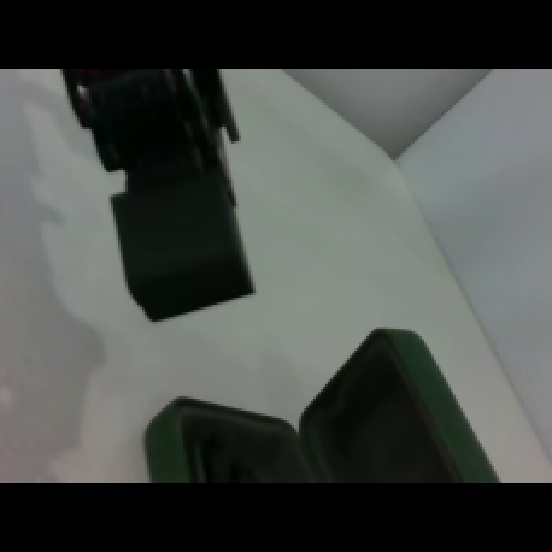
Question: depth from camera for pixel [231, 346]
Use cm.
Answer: 35 centimetres.

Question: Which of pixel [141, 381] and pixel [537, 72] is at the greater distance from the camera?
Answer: It would be pixel [537, 72].

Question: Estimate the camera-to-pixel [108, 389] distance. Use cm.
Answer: Around 28 centimetres.

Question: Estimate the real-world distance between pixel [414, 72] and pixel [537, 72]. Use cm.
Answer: It comes to 12 centimetres.

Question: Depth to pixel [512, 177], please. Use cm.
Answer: That's 60 centimetres.

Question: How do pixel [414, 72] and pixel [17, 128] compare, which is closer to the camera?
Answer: The nearer one is pixel [17, 128].

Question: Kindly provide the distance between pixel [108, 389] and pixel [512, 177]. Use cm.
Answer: 43 centimetres or so.

